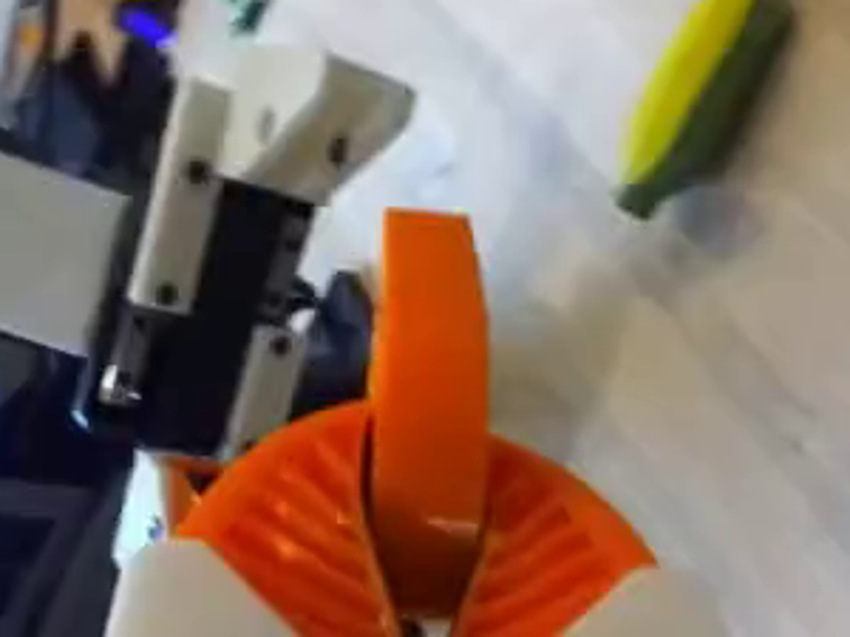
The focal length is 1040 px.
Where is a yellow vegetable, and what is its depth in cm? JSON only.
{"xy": [701, 83], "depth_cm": 36.0}
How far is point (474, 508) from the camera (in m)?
0.170
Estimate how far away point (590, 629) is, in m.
0.151
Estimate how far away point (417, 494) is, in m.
0.170
